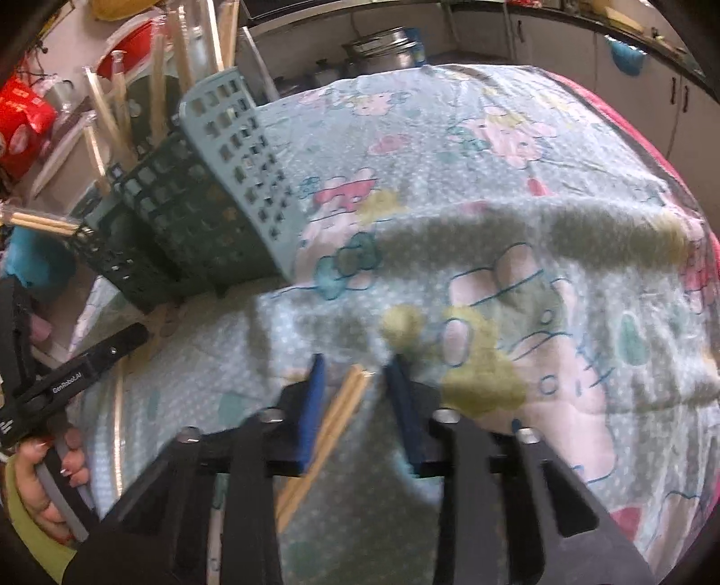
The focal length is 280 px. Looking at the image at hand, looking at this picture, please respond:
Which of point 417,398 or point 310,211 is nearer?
point 417,398

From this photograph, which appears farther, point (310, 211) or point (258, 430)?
point (310, 211)

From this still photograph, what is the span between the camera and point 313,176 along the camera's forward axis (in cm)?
22.0

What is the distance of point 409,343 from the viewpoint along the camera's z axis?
0.121m

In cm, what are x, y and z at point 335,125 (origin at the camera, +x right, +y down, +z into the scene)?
(-2.6, -19.8, 27.7)

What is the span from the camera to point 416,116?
238mm

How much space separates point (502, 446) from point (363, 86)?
1.572 ft

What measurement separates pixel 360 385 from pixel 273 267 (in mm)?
87

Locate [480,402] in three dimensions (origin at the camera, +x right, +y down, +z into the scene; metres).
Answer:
(0.049, 0.042, 0.096)

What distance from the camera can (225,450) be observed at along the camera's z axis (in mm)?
63

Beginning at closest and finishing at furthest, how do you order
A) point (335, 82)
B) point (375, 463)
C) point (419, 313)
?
point (375, 463) → point (419, 313) → point (335, 82)

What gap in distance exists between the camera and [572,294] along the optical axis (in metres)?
0.104

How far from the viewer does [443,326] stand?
0.120 meters

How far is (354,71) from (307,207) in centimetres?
87.2

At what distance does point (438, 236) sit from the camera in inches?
5.37

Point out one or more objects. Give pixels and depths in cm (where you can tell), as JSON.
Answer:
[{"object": "red package", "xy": [23, 122]}, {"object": "basket", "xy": [194, 216], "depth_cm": 12.2}, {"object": "cloth", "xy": [518, 225], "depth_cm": 11.8}, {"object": "loose chopstick", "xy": [118, 428]}]

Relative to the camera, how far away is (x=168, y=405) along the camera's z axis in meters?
0.138

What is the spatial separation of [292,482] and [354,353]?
67mm
